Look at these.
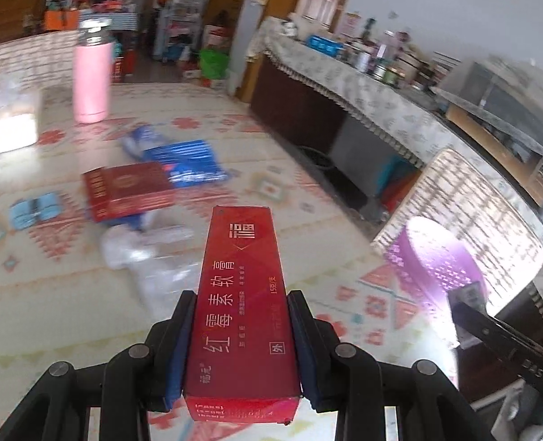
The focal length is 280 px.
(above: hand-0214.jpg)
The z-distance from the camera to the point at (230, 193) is 35.5 cm.
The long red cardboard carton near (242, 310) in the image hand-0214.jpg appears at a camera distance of 10.8 cm.
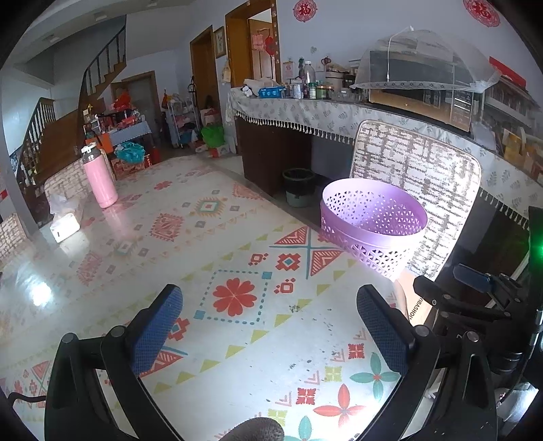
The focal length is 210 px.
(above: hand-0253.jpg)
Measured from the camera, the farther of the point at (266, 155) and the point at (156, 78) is the point at (156, 78).
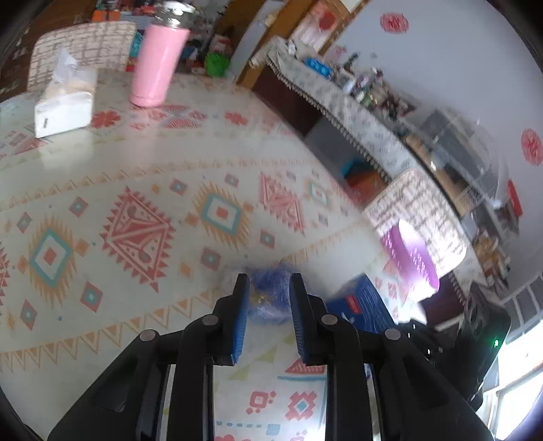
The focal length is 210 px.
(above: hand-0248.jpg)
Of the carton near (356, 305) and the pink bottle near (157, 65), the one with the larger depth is the pink bottle.
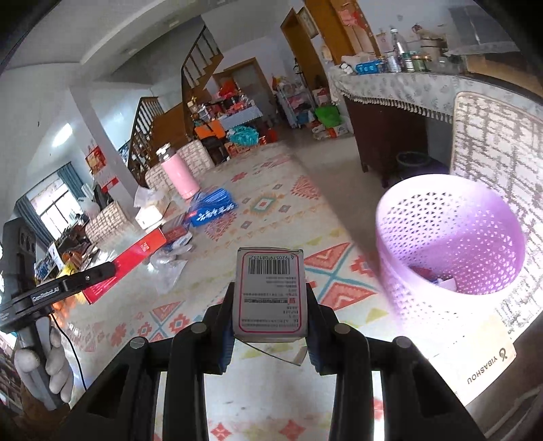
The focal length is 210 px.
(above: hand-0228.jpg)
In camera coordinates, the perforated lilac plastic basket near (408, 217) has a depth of 27.4 cm.
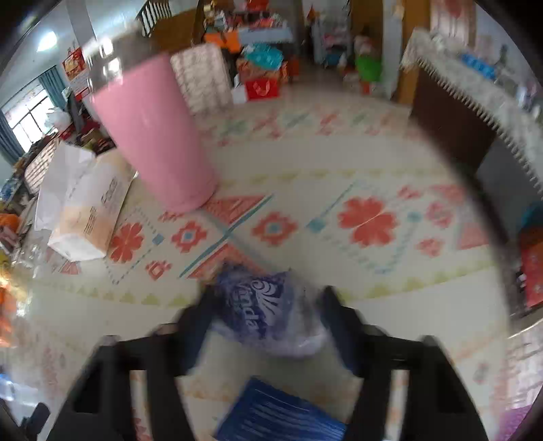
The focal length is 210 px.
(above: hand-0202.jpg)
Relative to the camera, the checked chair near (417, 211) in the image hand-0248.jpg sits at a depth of 61.4 cm.
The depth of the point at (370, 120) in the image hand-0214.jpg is 106.7 cm.
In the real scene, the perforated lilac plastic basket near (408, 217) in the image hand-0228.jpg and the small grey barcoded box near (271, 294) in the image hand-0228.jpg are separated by 28.9 cm, point to point.
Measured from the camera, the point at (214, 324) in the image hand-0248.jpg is 7.4 cm away.
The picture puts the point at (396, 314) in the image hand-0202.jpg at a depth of 12.1 cm.
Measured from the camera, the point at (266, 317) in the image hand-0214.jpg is 10.6 cm away.
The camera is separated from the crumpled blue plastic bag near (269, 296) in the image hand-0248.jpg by 18.3 cm.
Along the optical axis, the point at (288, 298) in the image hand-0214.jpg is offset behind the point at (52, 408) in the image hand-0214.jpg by 7.3 cm.
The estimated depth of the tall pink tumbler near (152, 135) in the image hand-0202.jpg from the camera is 11.9 cm.
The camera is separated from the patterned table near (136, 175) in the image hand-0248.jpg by 19.0 cm.
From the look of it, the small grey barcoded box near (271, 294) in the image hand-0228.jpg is 9.3 cm from the camera.
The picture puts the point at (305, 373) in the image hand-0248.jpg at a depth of 15.8 cm.
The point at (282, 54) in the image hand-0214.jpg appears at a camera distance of 137.5 cm.
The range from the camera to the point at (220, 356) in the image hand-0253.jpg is 17.9 cm.
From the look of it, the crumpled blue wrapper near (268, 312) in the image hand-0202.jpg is 10.5 cm from the camera.
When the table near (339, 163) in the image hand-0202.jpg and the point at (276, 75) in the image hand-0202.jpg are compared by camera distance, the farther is the point at (276, 75) in the image hand-0202.jpg.
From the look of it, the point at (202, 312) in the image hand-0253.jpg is 22.2 cm from the camera.
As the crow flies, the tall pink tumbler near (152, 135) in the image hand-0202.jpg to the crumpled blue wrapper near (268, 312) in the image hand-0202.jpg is 14.0 cm.
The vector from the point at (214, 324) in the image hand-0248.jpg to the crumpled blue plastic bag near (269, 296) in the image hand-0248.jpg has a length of 11.4 cm.
